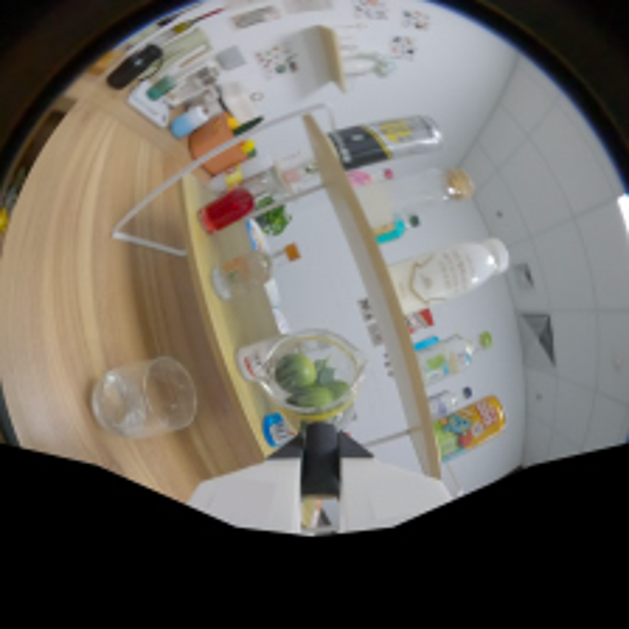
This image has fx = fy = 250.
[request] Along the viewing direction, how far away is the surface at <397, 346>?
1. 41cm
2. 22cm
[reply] 2
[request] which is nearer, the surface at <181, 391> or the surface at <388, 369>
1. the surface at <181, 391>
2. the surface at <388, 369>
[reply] 1
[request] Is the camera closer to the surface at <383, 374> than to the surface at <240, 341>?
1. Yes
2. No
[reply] 2
